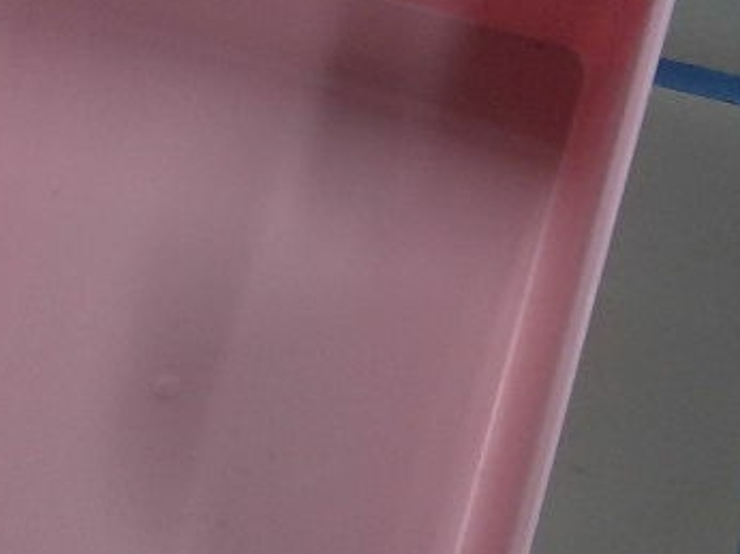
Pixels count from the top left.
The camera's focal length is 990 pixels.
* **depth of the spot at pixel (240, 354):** 35.2 cm
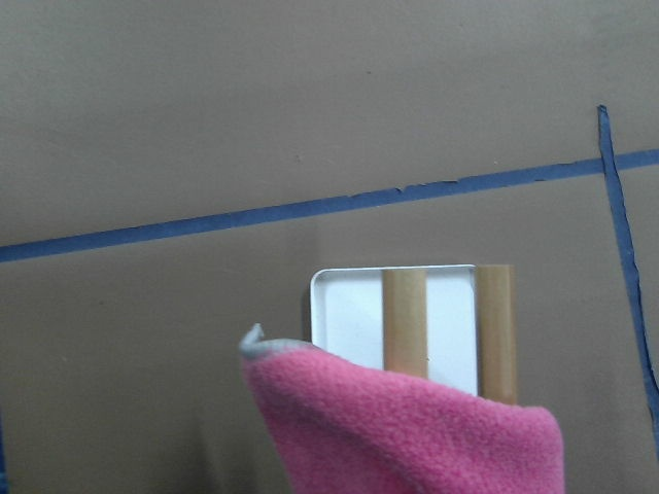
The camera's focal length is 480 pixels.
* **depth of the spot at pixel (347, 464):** 16.2 cm
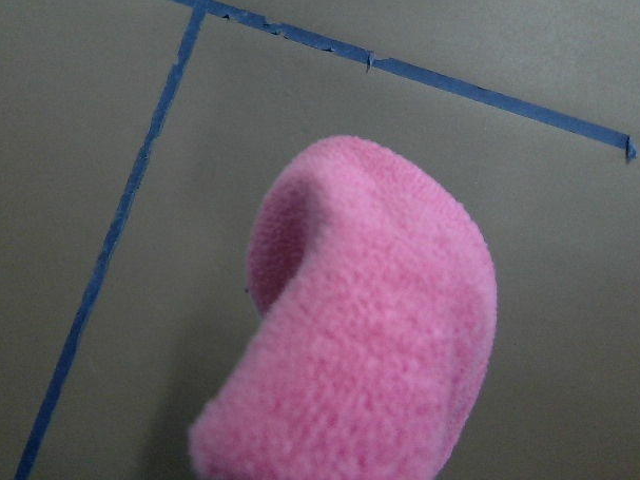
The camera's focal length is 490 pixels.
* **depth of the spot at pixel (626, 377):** 31.7 cm
